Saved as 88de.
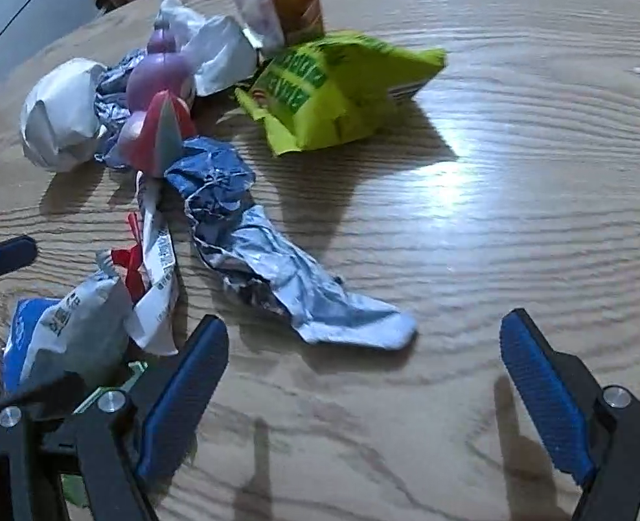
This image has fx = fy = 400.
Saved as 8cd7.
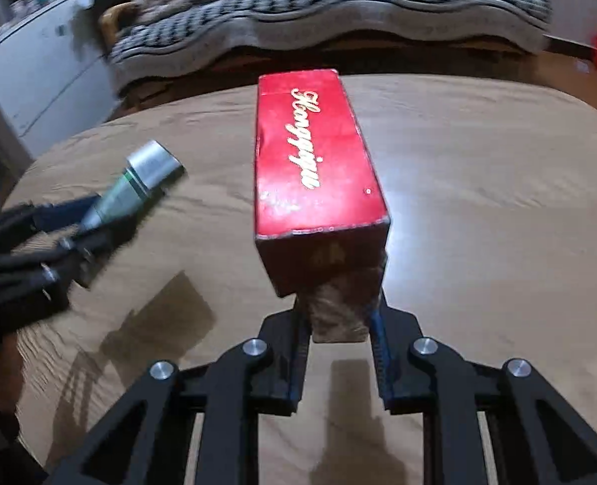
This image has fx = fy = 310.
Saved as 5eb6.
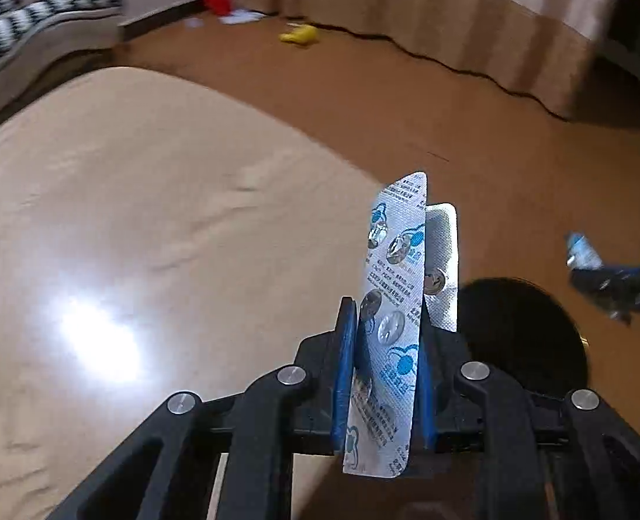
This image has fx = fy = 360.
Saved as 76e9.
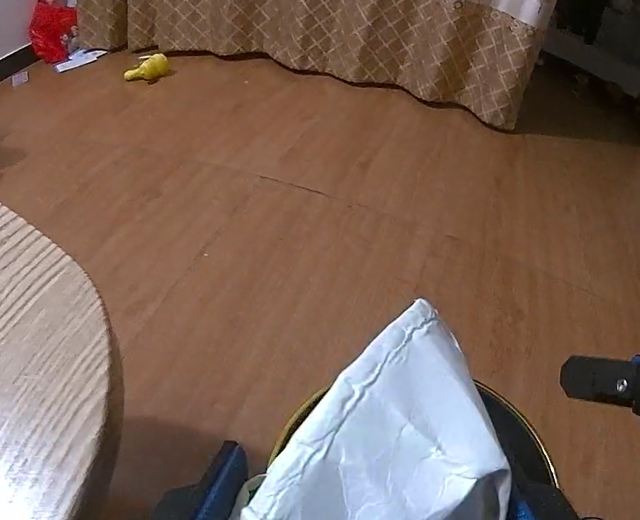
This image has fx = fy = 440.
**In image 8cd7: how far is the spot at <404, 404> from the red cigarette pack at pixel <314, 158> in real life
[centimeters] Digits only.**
6.1

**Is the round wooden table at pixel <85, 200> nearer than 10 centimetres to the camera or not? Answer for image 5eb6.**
No

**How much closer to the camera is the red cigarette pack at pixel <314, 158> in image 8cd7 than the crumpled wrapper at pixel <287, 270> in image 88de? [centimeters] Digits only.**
8.2

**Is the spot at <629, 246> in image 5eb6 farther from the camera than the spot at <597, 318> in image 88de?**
Yes

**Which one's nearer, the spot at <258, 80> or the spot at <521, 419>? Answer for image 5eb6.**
spot at <521, 419>

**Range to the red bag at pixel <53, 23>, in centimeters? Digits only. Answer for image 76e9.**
153.6

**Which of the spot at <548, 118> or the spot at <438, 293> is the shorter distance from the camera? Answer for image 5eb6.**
spot at <438, 293>

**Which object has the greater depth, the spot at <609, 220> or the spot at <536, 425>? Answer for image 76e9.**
spot at <609, 220>

